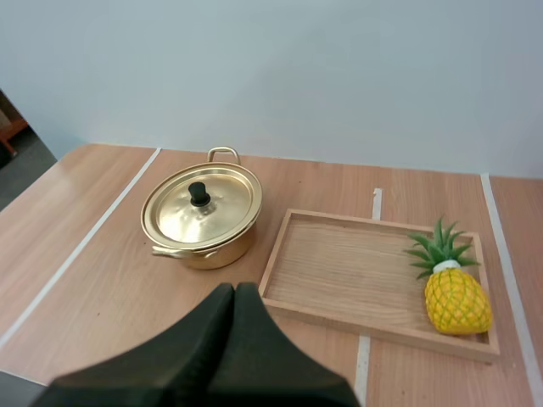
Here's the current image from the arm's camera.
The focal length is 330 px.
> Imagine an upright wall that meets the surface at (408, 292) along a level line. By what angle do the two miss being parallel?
Approx. 89°.
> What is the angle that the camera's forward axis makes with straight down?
Approx. 46°.
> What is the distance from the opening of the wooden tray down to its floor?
Approx. 0.7 inches.
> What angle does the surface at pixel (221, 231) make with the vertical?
Approx. 86°.
